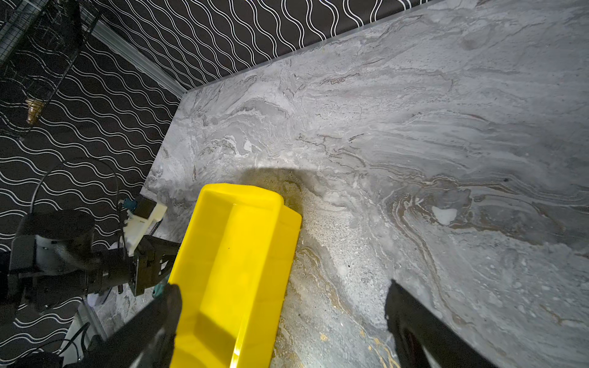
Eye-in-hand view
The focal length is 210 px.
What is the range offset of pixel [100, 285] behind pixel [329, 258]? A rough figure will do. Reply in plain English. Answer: Roughly 4 centimeters.
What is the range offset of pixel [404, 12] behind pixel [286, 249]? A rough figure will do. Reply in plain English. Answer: Roughly 7 centimeters.
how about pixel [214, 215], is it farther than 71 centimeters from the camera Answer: No
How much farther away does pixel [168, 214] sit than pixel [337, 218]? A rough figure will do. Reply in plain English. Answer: Estimated 25 centimeters.
